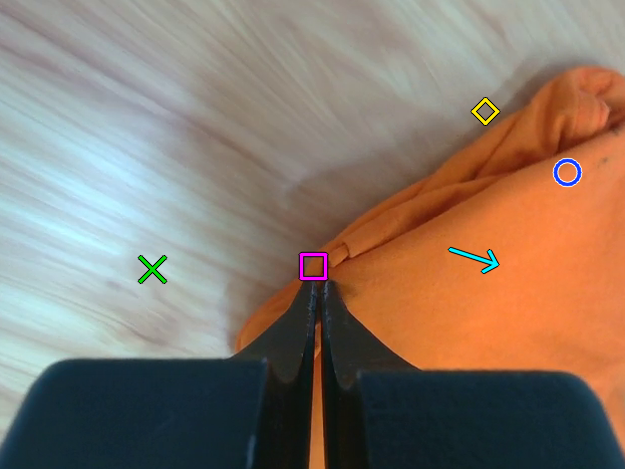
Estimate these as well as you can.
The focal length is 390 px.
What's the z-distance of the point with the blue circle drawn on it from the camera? 161 mm.
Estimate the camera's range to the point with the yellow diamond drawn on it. 167 mm.
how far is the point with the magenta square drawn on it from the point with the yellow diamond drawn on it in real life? 100 mm.
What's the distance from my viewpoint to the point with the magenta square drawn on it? 155 mm.
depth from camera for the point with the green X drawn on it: 157 mm.
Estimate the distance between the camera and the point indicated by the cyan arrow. 174 mm.
